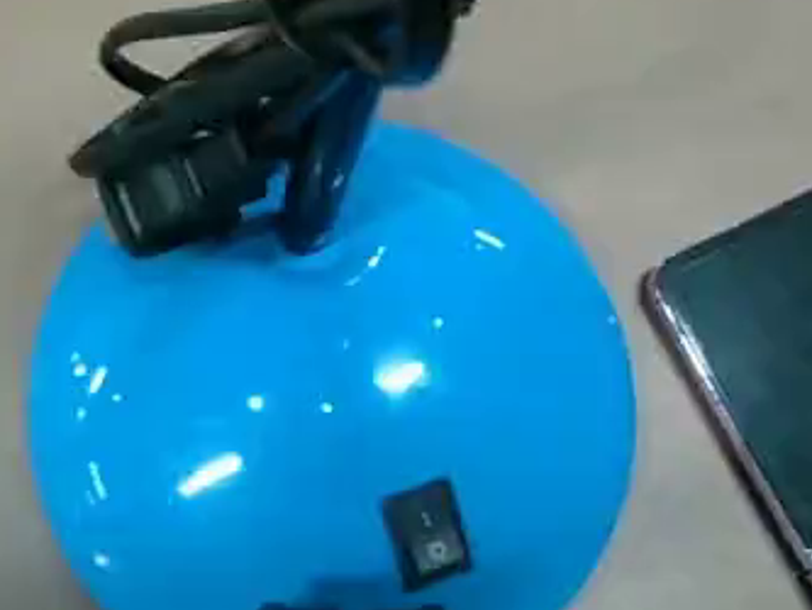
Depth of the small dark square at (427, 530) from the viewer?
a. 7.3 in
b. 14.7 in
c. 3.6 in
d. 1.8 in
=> a. 7.3 in
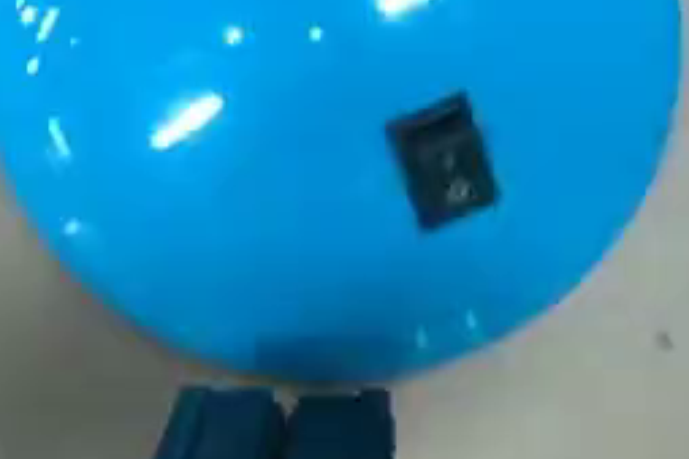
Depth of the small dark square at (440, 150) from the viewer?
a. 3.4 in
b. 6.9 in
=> b. 6.9 in
